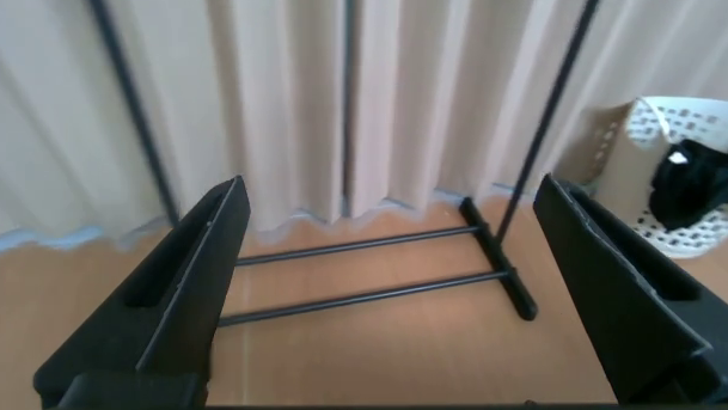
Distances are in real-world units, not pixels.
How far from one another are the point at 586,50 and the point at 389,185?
603mm

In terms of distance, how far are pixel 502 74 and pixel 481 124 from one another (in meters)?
0.147

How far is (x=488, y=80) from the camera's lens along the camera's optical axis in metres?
0.955

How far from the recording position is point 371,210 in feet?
3.911

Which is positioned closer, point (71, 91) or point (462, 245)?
point (71, 91)

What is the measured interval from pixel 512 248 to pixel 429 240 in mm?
235

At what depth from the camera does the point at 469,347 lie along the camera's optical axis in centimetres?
88.5

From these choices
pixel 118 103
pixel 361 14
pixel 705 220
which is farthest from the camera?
pixel 705 220

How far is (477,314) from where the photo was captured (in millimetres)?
945

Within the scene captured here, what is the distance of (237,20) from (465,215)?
0.807 m

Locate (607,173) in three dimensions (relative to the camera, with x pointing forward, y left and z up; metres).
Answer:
(1.128, -0.709, 0.091)

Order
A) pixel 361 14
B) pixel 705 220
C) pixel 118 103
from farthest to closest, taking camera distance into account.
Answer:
pixel 705 220 > pixel 118 103 > pixel 361 14

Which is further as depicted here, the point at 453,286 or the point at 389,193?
the point at 389,193

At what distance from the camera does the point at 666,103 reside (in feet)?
3.717

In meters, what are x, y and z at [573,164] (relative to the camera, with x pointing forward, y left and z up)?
(1.240, -0.666, 0.130)

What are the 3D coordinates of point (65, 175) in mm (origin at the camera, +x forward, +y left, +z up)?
(930, 717, 72)

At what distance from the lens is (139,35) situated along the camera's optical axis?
28.29 inches

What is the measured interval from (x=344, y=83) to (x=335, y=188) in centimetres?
28.9

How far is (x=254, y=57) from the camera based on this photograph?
0.786 m

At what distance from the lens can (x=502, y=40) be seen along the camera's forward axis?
34.69 inches

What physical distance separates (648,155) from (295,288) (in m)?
0.926

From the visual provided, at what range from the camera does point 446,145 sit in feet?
3.685

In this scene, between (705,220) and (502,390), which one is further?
(705,220)
